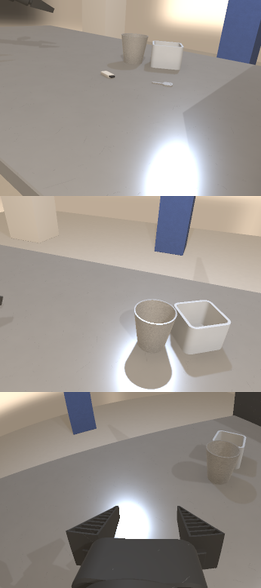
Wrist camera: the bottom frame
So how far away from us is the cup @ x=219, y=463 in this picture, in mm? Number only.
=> 359
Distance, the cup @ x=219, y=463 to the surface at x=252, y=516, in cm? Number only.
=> 14.8
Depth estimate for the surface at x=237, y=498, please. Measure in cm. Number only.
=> 36.2
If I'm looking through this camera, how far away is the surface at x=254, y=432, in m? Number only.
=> 0.604
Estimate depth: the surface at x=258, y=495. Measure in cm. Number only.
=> 35.0
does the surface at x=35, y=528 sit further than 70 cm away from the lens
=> no
